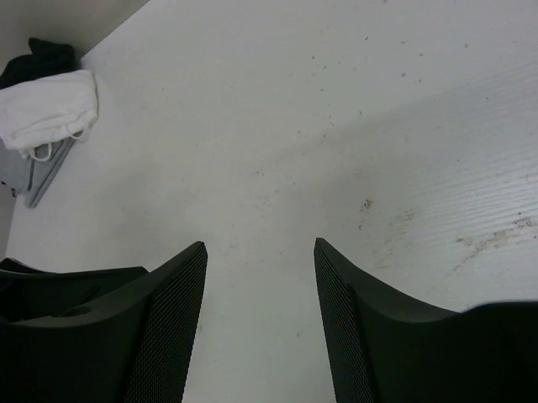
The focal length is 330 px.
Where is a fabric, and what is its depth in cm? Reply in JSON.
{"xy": [44, 111], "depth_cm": 54.7}
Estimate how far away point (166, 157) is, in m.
0.42
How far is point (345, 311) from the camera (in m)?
0.09
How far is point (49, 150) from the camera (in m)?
0.56
